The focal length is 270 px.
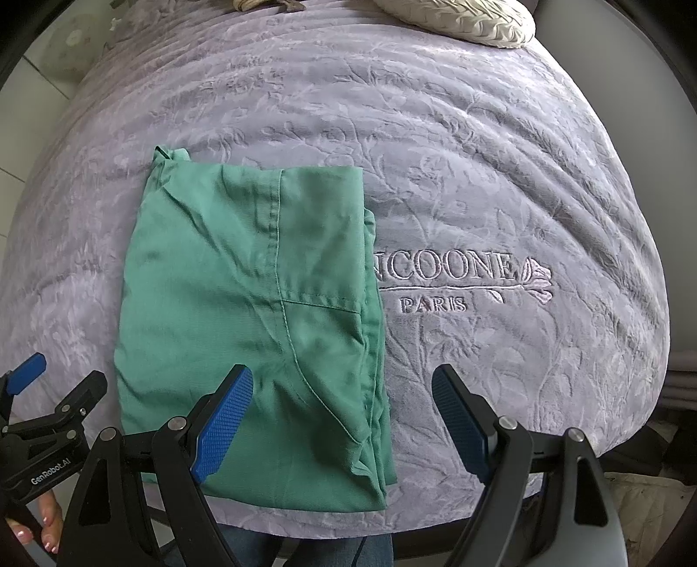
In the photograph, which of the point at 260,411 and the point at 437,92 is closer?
the point at 260,411

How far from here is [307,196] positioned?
7.31 inches

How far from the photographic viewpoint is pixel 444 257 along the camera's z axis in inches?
8.51

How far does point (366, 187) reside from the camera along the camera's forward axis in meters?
0.227

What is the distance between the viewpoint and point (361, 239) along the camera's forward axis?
18.1 cm

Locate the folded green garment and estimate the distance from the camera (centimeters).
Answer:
(248,322), 17.8 centimeters

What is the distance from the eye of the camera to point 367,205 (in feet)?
0.741

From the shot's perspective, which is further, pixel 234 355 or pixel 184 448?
pixel 234 355

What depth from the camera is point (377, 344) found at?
0.177 metres

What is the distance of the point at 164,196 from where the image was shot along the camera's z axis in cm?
19.4

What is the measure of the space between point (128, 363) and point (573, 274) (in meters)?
0.433

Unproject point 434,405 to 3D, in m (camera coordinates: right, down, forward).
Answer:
(0.068, 0.085, 0.186)

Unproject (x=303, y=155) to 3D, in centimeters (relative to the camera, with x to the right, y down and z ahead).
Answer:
(-4.1, -13.6, 23.5)

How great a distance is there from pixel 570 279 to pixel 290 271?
0.269 meters

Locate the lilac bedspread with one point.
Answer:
(479,174)

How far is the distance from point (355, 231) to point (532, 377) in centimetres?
19.6

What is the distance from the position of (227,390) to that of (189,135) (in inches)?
12.65

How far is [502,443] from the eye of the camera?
0.063 metres
